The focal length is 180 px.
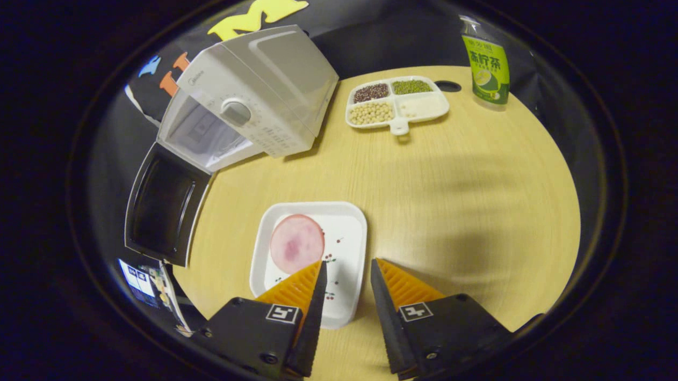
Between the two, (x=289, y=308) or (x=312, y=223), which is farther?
(x=312, y=223)

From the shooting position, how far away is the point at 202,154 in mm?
385

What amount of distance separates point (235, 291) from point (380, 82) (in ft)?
1.65

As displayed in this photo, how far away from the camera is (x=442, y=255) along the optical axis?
0.12m

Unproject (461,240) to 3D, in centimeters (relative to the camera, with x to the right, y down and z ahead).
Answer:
(10.7, 4.9, 11.5)

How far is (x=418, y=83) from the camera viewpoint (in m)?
0.22

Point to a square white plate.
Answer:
(348,234)

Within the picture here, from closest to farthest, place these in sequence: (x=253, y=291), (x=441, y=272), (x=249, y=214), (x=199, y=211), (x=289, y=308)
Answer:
(x=289, y=308)
(x=441, y=272)
(x=253, y=291)
(x=249, y=214)
(x=199, y=211)

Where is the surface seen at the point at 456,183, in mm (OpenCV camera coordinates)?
(116, -9, 140)

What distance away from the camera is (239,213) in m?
0.28

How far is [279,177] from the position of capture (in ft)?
0.88

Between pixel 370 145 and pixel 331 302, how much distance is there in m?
0.21

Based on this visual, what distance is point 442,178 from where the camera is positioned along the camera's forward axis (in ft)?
0.49

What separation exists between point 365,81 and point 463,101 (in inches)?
9.09

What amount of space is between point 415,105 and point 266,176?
275mm

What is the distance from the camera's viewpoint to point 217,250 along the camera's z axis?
272 millimetres

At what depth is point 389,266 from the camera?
0.12m

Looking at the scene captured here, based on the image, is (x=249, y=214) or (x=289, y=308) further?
(x=249, y=214)
